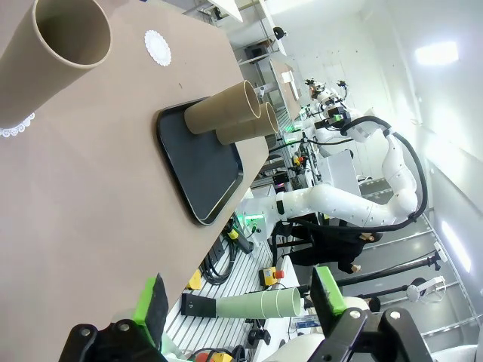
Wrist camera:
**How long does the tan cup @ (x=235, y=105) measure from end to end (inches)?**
6.7 in.

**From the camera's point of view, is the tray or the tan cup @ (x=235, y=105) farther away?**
The tray.

